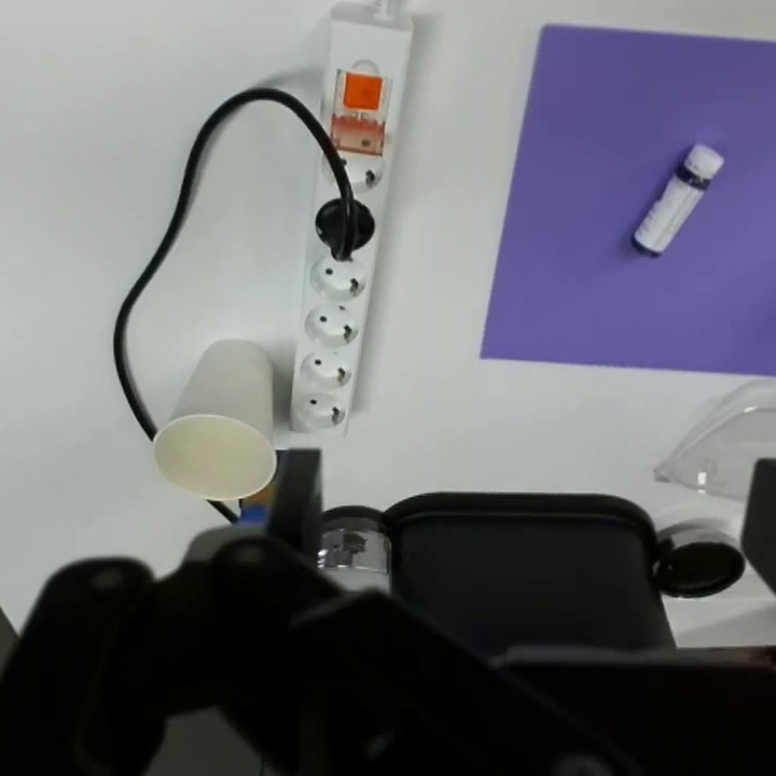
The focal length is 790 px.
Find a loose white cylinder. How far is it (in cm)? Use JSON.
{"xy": [676, 202], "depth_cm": 53.2}
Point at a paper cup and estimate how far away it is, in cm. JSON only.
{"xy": [219, 420], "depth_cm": 56.3}
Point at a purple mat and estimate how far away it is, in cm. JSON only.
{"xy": [611, 290], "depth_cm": 60.3}
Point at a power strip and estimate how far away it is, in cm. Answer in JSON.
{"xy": [355, 269], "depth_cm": 56.9}
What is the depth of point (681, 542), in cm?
75.7
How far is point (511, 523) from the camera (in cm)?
75.6
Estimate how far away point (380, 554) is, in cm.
74.4
